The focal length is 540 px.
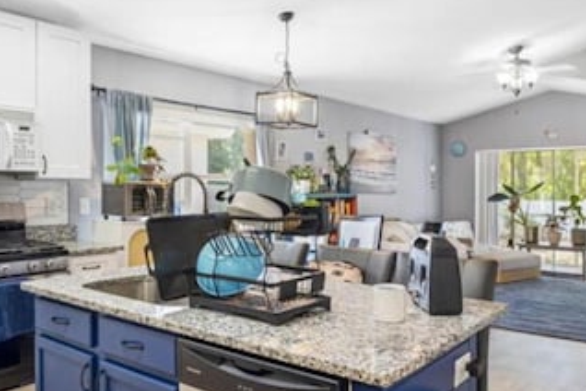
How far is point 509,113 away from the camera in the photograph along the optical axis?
9.15 metres

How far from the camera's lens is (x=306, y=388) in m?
1.44

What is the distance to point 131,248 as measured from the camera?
4.01m

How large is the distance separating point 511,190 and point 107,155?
631cm

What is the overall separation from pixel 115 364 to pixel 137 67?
11.1ft

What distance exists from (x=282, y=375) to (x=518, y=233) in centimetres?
848

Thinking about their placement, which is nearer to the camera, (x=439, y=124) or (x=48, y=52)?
(x=48, y=52)

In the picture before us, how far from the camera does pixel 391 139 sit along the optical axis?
858 centimetres

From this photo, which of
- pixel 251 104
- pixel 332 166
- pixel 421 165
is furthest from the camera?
pixel 421 165

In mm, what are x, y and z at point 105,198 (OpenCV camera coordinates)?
(-1405, 16, 4185)

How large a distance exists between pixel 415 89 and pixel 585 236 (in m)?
3.23

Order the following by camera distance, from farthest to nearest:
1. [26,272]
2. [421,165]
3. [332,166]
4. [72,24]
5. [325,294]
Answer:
[421,165] > [332,166] > [72,24] > [26,272] > [325,294]

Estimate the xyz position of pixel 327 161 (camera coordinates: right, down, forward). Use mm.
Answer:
(472, -465, 7294)

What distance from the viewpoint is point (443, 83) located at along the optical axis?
723cm

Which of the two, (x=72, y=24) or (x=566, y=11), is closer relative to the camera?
(x=72, y=24)

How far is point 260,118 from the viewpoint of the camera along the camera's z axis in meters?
4.34

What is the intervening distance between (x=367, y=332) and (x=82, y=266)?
255 cm

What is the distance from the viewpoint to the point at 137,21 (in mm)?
4061

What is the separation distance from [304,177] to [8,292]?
3582 mm

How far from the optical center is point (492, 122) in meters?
9.37

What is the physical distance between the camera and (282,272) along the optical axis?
84.4 inches

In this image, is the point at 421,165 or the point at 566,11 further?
the point at 421,165

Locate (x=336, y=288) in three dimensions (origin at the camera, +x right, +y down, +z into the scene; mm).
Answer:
(196, 408, 2415)
